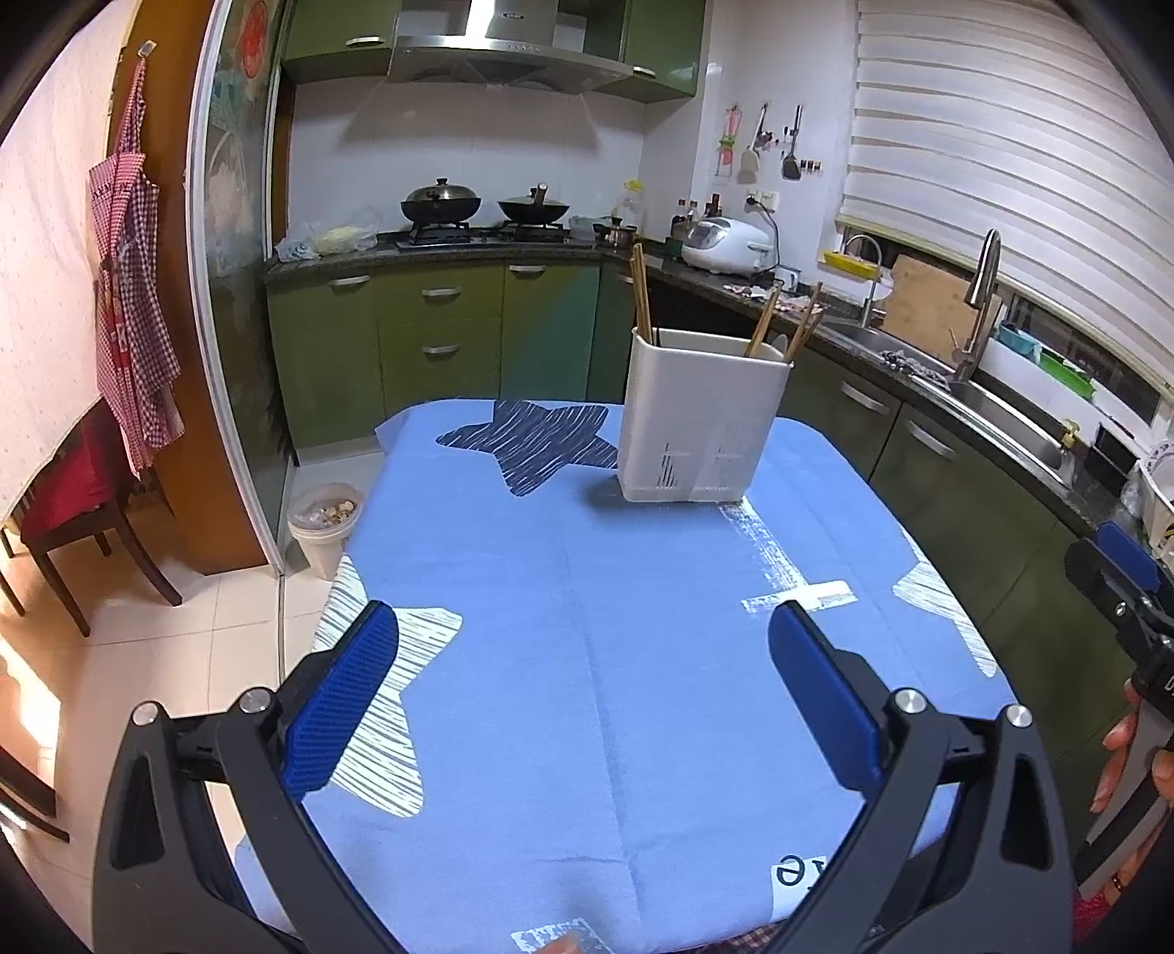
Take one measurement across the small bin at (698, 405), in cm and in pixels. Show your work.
Actual span: about 16.4 cm
Edges: (693, 501), (714, 336)
Span in pixels = sqrt((714 - 693)^2 + (501 - 336)^2) = 166 px
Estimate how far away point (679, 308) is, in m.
1.309
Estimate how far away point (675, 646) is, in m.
0.304
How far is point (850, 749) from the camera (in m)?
0.062
